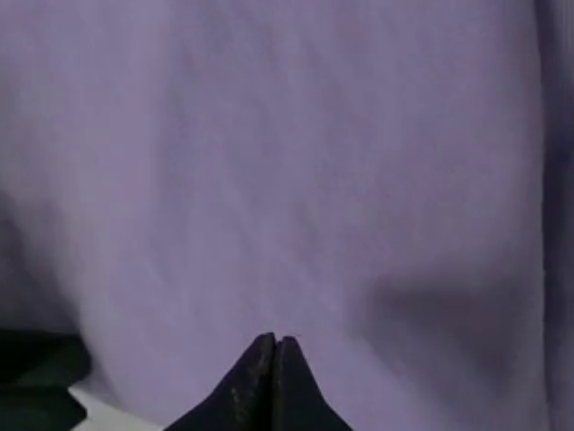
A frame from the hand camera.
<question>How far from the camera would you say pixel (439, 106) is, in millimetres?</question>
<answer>135</answer>
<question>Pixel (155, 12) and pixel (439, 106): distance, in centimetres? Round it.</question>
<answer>8</answer>
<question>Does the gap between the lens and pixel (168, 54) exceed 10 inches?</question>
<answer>Nope.</answer>
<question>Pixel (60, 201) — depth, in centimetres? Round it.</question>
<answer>24</answer>
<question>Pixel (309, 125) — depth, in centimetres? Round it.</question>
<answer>16</answer>
